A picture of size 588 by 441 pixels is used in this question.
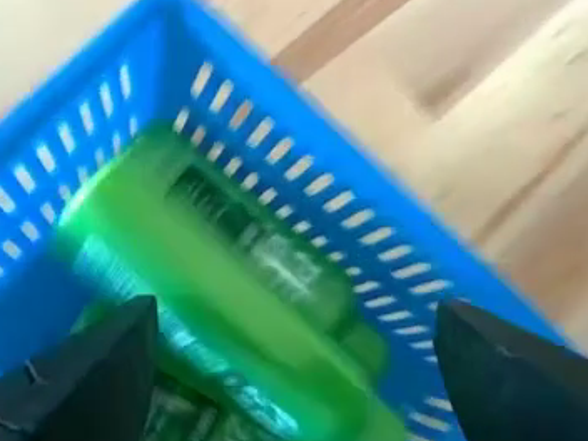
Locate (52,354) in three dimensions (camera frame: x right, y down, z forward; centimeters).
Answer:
(-3.4, 1.9, 7.2)

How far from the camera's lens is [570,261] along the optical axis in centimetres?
22.1

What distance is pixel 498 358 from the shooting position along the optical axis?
0.084 metres

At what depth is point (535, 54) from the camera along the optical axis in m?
0.237

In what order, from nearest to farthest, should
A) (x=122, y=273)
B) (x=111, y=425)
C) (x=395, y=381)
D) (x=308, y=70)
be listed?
(x=111, y=425) → (x=122, y=273) → (x=395, y=381) → (x=308, y=70)

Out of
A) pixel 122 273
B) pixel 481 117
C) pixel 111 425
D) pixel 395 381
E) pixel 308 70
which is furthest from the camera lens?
pixel 481 117

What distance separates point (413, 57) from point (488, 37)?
3.8 cm

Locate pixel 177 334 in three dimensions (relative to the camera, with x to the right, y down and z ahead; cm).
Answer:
(-2.8, 2.8, 12.8)

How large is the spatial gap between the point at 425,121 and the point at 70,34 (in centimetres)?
13.1

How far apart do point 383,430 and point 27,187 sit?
4.22 inches

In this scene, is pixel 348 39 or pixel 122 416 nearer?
pixel 122 416

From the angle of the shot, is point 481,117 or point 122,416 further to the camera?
point 481,117

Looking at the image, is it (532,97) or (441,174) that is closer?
(441,174)

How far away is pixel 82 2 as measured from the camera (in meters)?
0.178

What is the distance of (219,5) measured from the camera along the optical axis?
195mm

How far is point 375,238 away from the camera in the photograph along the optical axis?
0.487 ft

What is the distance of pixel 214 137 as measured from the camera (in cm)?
15.0

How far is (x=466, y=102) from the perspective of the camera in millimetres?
221

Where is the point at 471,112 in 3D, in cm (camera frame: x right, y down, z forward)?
(6.9, -4.2, 22.1)

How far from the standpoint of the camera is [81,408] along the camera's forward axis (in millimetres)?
66

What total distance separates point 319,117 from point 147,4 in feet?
0.156

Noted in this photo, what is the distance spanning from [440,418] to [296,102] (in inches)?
4.26

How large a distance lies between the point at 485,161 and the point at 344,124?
59mm
